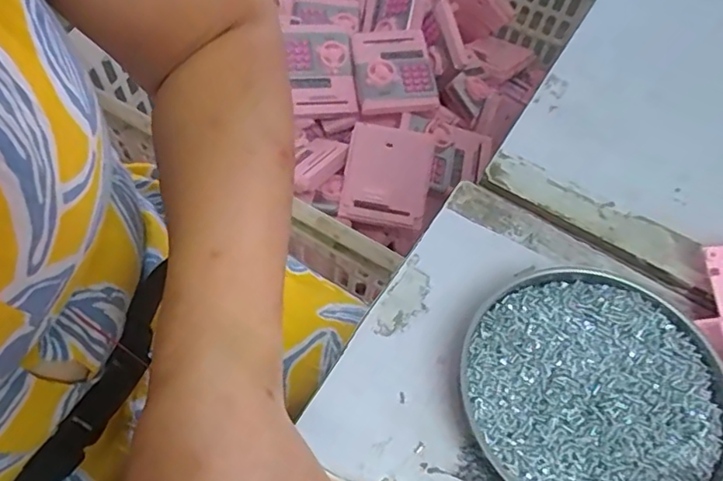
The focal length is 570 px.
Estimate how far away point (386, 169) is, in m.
0.863
